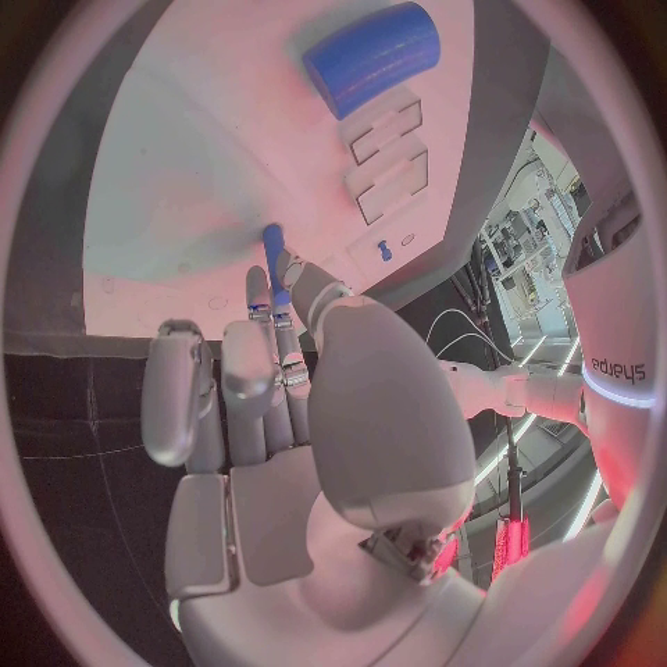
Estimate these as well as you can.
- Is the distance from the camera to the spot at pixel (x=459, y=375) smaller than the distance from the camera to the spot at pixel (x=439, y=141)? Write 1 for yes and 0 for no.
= 0
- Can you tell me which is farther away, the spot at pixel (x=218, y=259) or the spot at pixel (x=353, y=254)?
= spot at pixel (x=353, y=254)
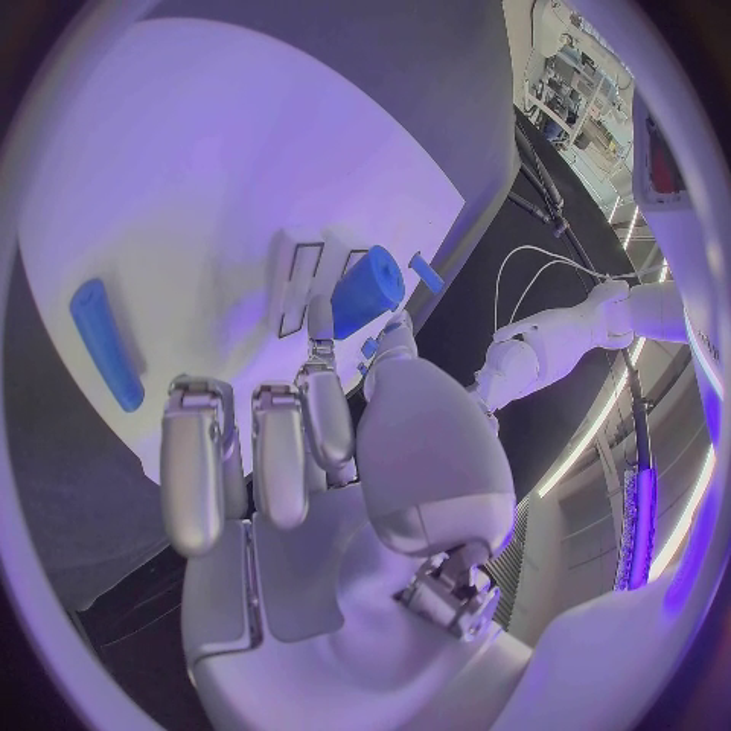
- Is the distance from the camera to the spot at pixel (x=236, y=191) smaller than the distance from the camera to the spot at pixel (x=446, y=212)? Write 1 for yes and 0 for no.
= 1
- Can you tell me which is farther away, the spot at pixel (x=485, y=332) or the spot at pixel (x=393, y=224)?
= spot at pixel (x=485, y=332)
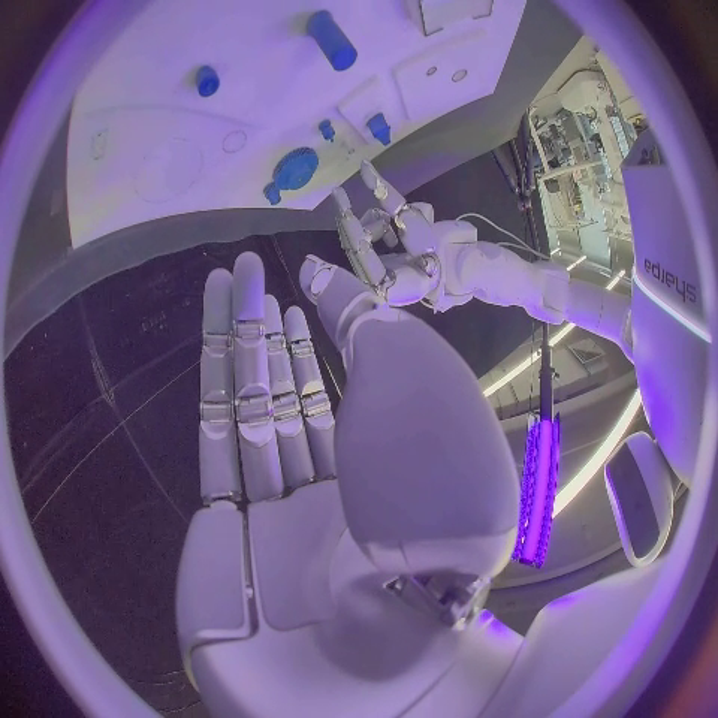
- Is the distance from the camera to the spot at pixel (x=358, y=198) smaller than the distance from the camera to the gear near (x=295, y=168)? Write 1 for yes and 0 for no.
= 0
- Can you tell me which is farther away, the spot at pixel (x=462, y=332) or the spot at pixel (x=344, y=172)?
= spot at pixel (x=462, y=332)
